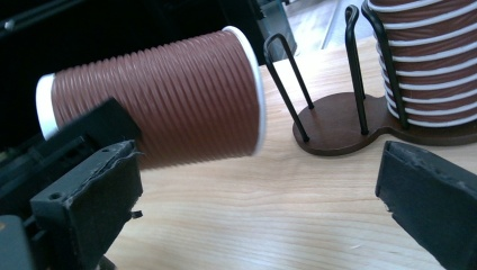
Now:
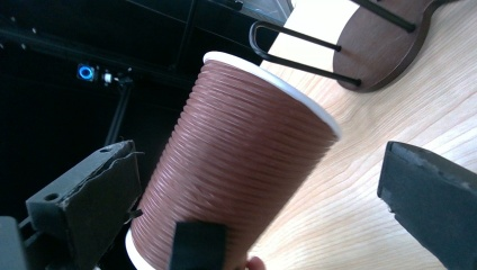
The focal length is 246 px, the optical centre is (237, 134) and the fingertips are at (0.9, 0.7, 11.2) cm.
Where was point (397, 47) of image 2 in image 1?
[347, 137]
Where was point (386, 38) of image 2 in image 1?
[346, 126]
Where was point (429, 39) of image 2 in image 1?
[368, 148]
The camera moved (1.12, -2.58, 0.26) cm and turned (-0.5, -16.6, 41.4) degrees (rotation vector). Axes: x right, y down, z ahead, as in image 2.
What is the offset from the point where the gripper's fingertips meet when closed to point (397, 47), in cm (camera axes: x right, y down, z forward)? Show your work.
In image 1: (347, 137)
Lens distortion: small
With the camera's turn undone = (347, 137) rotated by (0.5, 16.6, -41.4) degrees = (408, 20)
Shift in y = 20 - 47 = -27 px
Pixels from centre = 20 - 134 = -114 px
Depth = (focal length × move down - pixels from centre × move ahead) / shift = (246 × (-2.58) - (-114) × 0.26) / (-27) = (-634.68 - (-29.64)) / (-27) = -605.04 / (-27) = 22.4 cm
Right of the camera ≈ 14.8 cm
Down from the camera ≈ -8.0 cm
From the fingertips = (right, down, depth) - fingertips = (14.8, -8.0, 22.4) - (0.9, 0.7, 11.2) = (13.9, -8.7, 11.2) cm
Between the fingers? no
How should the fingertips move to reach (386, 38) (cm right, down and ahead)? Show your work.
In image 1: (346, 126)
Lens distortion: small
With the camera's turn undone = (346, 126) rotated by (0.5, 16.6, -41.4) degrees = (398, 12)
Shift in y = 12 - 38 = -26 px
Pixels from centre = 12 - 134 = -122 px
Depth = (focal length × move down - pixels from centre × move ahead) / shift = (246 × (-2.58) - (-122) × 0.26) / (-26) = (-634.68 - (-31.72)) / (-26) = -602.96 / (-26) = 23.2 cm
Right of the camera ≈ 14.2 cm
Down from the camera ≈ -9.2 cm
From the fingertips = (right, down, depth) - fingertips = (14.2, -9.2, 23.2) - (0.9, 0.7, 11.2) = (13.3, -9.9, 12.0) cm
Between the fingers? no
